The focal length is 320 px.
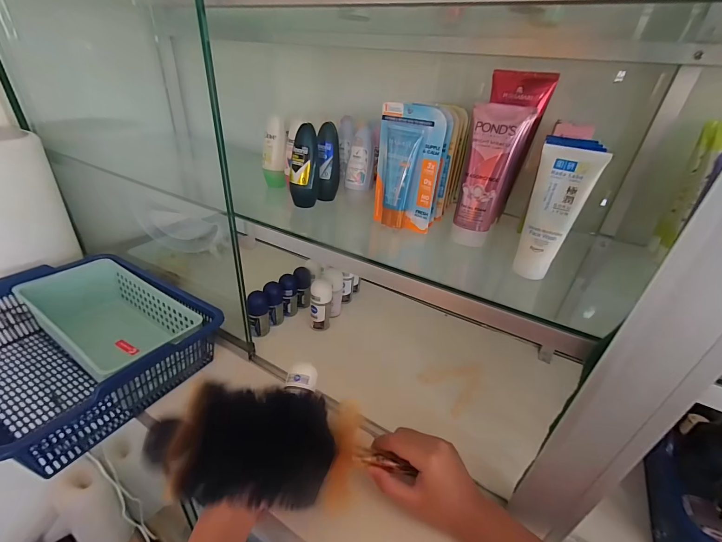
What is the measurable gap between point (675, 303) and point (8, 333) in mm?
830

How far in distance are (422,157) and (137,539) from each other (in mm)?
1312

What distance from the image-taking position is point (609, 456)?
27.1 centimetres

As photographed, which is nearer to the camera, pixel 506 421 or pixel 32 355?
pixel 506 421

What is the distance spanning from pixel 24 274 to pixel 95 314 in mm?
114

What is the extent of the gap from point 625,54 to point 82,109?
93.3 centimetres

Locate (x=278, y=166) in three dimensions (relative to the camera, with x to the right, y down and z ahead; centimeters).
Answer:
(-13.5, -17.0, 52.1)

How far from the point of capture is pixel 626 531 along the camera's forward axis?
0.369 m

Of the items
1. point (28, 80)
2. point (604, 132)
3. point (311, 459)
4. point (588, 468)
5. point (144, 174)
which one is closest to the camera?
point (588, 468)

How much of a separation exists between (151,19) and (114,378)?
780 millimetres

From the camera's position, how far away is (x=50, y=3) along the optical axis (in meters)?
0.542

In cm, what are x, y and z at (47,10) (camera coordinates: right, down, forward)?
(-53.1, -44.1, 54.1)

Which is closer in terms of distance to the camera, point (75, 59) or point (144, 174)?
point (75, 59)

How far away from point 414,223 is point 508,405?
30.7 cm

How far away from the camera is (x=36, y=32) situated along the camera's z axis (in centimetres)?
53.6

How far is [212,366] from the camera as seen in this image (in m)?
0.511

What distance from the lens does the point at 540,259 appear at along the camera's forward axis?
0.330 meters

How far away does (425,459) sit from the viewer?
0.346 m

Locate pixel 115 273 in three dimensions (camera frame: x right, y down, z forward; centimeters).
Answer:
(-45.9, 0.4, 59.8)

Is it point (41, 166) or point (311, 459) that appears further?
point (41, 166)

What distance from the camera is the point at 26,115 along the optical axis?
1.857 feet

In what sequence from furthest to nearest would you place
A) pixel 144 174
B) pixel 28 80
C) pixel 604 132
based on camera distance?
pixel 144 174
pixel 28 80
pixel 604 132

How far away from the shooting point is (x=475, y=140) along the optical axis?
14.23 inches
